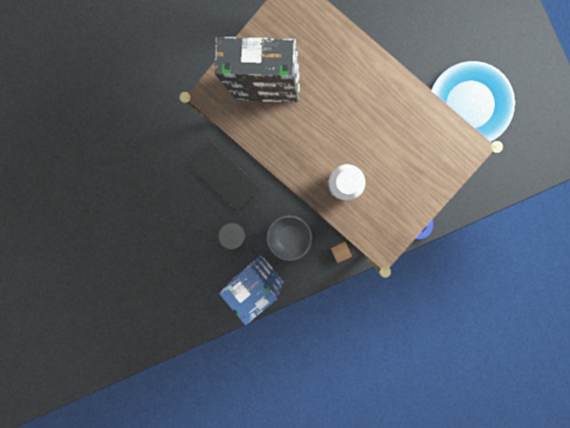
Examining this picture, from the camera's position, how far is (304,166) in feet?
2.891

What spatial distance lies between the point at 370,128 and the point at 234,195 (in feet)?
1.312

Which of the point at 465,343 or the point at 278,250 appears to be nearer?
the point at 278,250

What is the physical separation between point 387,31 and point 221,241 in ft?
1.727

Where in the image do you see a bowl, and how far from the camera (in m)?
[289,238], 1.193 m

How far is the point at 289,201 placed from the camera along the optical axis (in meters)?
1.195

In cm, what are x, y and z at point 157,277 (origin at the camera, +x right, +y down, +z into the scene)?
(-26.1, 12.9, 121.3)

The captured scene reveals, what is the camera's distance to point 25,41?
1210mm

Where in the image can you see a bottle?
(346, 183)

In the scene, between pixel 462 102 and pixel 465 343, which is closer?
pixel 462 102

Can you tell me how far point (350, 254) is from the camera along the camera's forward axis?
1162mm

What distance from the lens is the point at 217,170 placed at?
119.1 centimetres

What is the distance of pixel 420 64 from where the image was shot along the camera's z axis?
3.848ft

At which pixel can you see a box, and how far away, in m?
[253, 290], 1.003 m

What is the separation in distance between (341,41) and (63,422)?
6.122ft

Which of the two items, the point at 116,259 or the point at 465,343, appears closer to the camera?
the point at 116,259

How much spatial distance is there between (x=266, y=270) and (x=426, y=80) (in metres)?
0.487

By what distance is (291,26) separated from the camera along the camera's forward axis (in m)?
0.875

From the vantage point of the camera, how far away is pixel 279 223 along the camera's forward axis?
118.2 cm

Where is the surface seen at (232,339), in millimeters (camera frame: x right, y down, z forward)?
(-188, 446, 2121)
